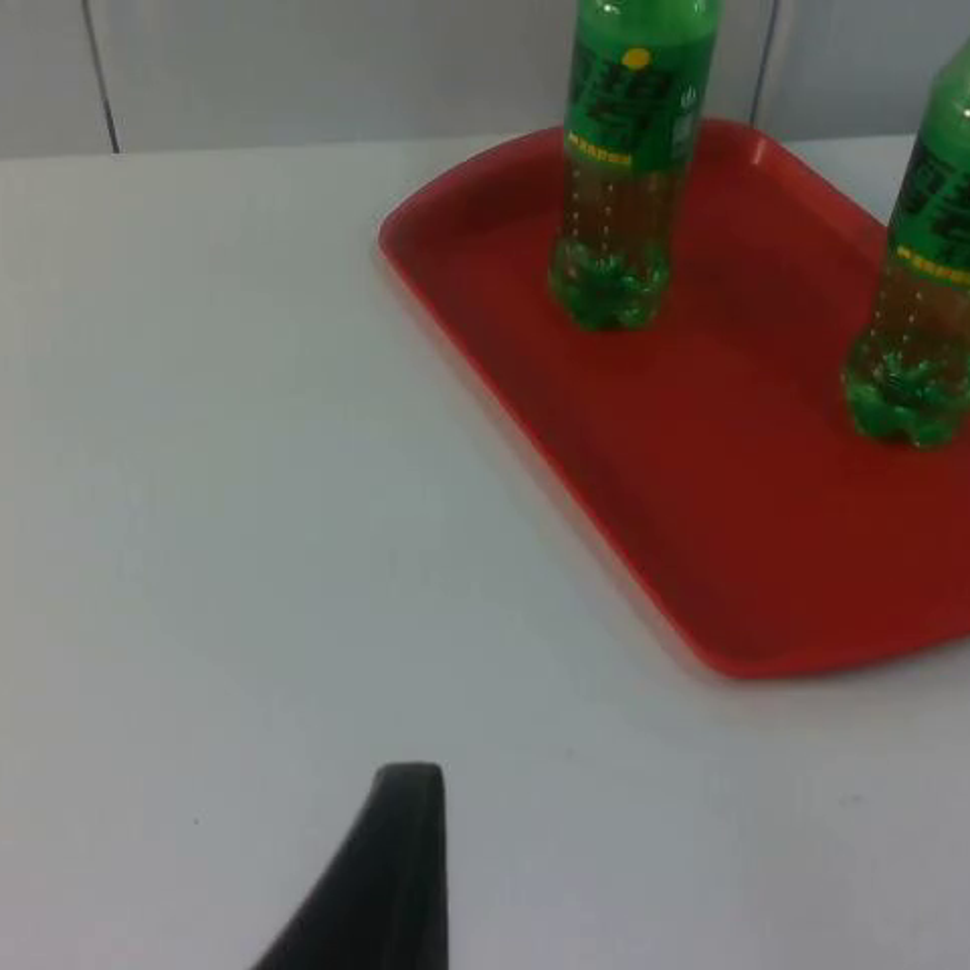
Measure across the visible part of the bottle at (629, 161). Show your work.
Actual size ≈ 5.6 cm
Endpoints: (565, 154), (686, 168)
Size in the image = √((686 - 565)² + (168 - 154)²) = 122 px
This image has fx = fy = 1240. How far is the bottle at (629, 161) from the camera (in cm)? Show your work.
Distance = focal length · actual size / size in the image = 1240 · 5.6 / 122 = 56.9 cm
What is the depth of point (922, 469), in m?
0.569
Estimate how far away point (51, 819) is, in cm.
44.3
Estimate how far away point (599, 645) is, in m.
0.500
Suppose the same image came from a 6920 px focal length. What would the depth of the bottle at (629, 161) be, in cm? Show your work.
Distance = focal length · actual size / size in the image = 6920 · 5.6 / 122 = 317.6 cm
